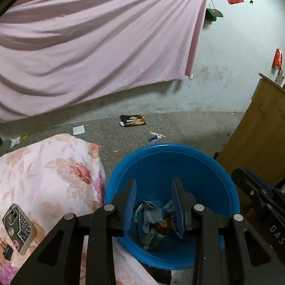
1. Give me the range from the camera to the blue plastic basin near (207, 167). Report lengths in centimetres. Roughly is fine.
29
2. camera to the small blue-and-white wrapper near (155, 137) distance pls
Report lengths in centimetres. Roughly is fine.
102
3. Estimate the distance from the camera to the dark snack wrapper near (133, 120). Report lengths in centimetres. Roughly is fine.
112
4. Estimate the camera's range to the floral quilt near (42, 171). Report lengths in centimetres. Roughly is fine.
17
